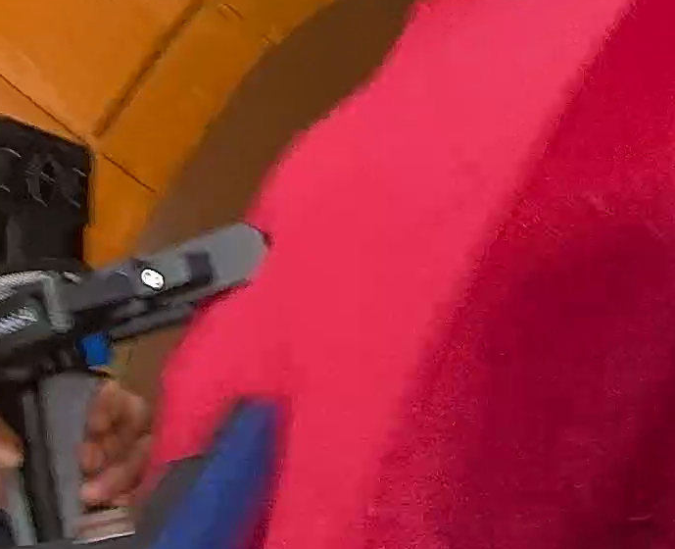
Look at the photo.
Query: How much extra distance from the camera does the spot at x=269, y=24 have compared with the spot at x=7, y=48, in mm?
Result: 210
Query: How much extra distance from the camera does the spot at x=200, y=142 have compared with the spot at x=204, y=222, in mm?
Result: 382
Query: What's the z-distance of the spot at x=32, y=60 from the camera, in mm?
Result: 1021
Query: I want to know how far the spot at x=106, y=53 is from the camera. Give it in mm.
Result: 1081
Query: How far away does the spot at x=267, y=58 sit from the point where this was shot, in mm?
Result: 946
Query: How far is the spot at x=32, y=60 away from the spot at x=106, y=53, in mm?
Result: 154
